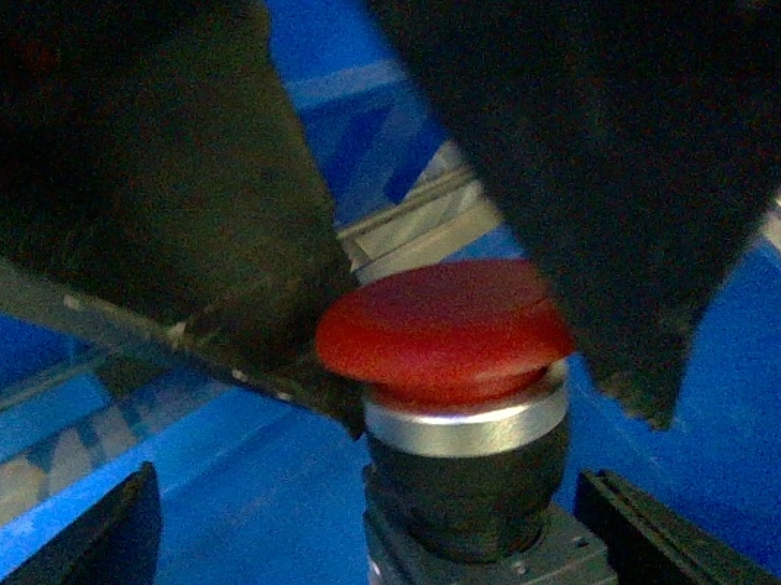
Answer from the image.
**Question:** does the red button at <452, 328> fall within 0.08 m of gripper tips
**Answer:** Yes.

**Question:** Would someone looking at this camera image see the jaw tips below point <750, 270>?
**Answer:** Yes.

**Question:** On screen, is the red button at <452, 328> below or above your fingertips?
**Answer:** Above.

